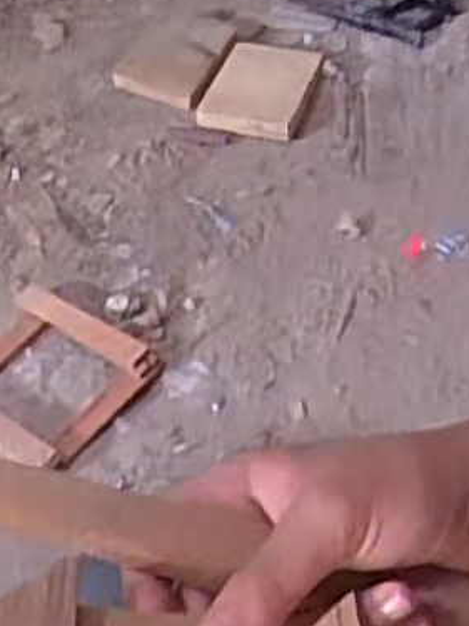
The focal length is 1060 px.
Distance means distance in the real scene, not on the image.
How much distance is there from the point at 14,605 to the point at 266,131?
1.318m

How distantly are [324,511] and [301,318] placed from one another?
40.81 inches

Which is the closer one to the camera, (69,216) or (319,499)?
(319,499)

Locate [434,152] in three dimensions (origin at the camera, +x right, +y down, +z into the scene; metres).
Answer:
(0.290, -0.232, 1.516)

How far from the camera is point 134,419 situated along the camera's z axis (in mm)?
1301

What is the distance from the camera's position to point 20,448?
4.150ft

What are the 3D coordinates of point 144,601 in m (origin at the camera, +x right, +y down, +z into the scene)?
(-0.030, 0.095, 0.353)

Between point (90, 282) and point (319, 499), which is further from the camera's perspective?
point (90, 282)

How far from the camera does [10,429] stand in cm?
128.7

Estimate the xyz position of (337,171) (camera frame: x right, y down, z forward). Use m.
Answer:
(0.151, -0.206, 1.527)

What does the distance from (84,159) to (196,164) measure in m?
0.182

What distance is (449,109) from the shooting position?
156.0 centimetres

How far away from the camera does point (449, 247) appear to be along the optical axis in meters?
1.371

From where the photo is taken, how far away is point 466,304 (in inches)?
52.39

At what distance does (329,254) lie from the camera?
144.0cm

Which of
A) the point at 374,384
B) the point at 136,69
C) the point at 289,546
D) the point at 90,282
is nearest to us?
the point at 289,546

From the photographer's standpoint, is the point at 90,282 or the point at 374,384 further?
the point at 90,282

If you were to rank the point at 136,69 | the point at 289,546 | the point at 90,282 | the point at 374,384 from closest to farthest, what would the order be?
1. the point at 289,546
2. the point at 374,384
3. the point at 90,282
4. the point at 136,69

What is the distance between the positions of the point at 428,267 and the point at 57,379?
0.496 meters

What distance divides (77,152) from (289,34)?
40.0 centimetres

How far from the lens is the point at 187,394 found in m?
1.315

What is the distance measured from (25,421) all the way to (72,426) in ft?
0.192

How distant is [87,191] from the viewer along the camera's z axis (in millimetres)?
1583
